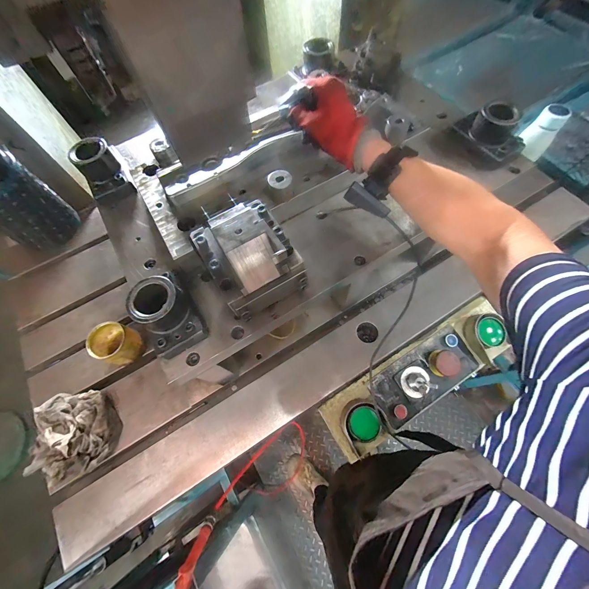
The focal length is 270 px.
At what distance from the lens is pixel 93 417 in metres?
0.565

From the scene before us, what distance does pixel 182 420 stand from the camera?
0.621m

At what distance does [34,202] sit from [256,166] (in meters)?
0.360

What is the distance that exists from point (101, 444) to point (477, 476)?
2.170ft

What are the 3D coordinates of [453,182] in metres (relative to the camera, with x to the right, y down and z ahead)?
(0.193, -0.136, 0.330)

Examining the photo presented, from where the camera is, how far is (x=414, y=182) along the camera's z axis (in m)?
0.351

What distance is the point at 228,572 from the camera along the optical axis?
0.810m

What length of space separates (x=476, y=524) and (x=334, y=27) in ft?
3.842

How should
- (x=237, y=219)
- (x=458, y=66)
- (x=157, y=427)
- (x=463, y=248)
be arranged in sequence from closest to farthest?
(x=463, y=248)
(x=237, y=219)
(x=157, y=427)
(x=458, y=66)

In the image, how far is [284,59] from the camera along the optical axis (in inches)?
43.41

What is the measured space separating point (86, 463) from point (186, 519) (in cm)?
122.1

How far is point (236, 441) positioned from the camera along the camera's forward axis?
570mm

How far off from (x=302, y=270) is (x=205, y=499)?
66.41 inches

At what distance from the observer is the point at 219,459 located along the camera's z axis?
0.555m

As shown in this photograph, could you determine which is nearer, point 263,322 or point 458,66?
point 263,322

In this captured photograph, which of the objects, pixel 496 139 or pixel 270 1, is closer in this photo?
pixel 496 139

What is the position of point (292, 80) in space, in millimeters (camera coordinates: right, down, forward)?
(-4, -514, 651)

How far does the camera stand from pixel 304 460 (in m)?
1.181

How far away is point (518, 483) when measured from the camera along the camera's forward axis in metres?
0.206

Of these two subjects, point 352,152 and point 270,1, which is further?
point 270,1

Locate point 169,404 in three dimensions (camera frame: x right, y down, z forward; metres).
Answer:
(-0.280, 0.248, 0.610)

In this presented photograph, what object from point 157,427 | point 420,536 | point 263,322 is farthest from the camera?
point 157,427

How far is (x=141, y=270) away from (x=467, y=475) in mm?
533
